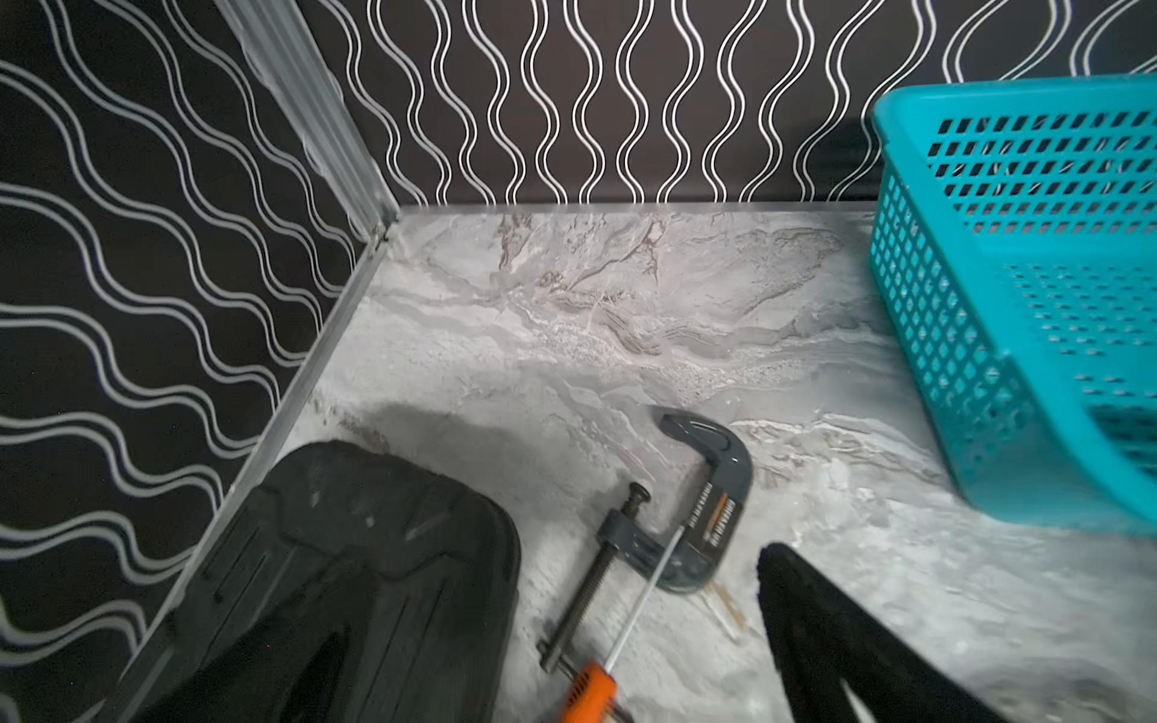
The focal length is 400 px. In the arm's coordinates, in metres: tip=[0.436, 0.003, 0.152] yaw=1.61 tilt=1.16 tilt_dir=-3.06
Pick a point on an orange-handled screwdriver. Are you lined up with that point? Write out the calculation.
Orange-handled screwdriver: pixel (588, 688)
Spot straight below the gripper: (600, 639)
Error right in the picture ≈ -0.006 m
Error up in the picture ≈ -0.019 m
Picture right, in the arm's axes = (cos(yaw), sin(yaw)) = (cos(1.61), sin(1.61)) = (-0.039, 0.999)
Picture up, in the arm's axes = (-sin(yaw), cos(yaw)) = (-0.999, -0.039)
Move = error right × picture right + error up × picture up = -0.006 × (-0.039, 0.999) + (-0.019) × (-0.999, -0.039) = (0.019, -0.005) m
Goal = tip + move = (0.436, 0.003) + (0.019, -0.005) = (0.455, -0.002) m
Distance to move = √(0.019² + (-0.005)²) = 0.01965 m
Lined up (within 0.02 m)? 0.01965 < 0.02, so yes
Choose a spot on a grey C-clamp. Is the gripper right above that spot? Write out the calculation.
Grey C-clamp: pixel (707, 500)
Spot straight below the gripper: (600, 639)
Error right in the picture ≈ 0.063 m
Error up in the picture ≈ 0.059 m
Picture right, in the arm's axes = (cos(yaw), sin(yaw)) = (cos(1.61), sin(1.61)) = (-0.039, 0.999)
Picture up, in the arm's axes = (-sin(yaw), cos(yaw)) = (-0.999, -0.039)
Move = error right × picture right + error up × picture up = 0.063 × (-0.039, 0.999) + 0.059 × (-0.999, -0.039) = (-0.061, 0.061) m
Goal = tip + move = (0.436, 0.003) + (-0.061, 0.061) = (0.375, 0.064) m
Distance to move = √((-0.061)² + 0.061²) = 0.086 m
Lined up (within 0.02 m)? 0.086 ≥ 0.02, so no
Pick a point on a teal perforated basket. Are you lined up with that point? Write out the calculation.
Teal perforated basket: pixel (939, 326)
Spot straight below the gripper: (600, 639)
Error right in the picture ≈ 0.196 m
Error up in the picture ≈ 0.124 m
Picture right, in the arm's axes = (cos(yaw), sin(yaw)) = (cos(1.61), sin(1.61)) = (-0.039, 0.999)
Picture up, in the arm's axes = (-sin(yaw), cos(yaw)) = (-0.999, -0.039)
Move = error right × picture right + error up × picture up = 0.196 × (-0.039, 0.999) + 0.124 × (-0.999, -0.039) = (-0.132, 0.191) m
Goal = tip + move = (0.436, 0.003) + (-0.132, 0.191) = (0.304, 0.194) m
Distance to move = √((-0.132)² + 0.191²) = 0.232 m
Lined up (within 0.02 m)? 0.232 ≥ 0.02, so no
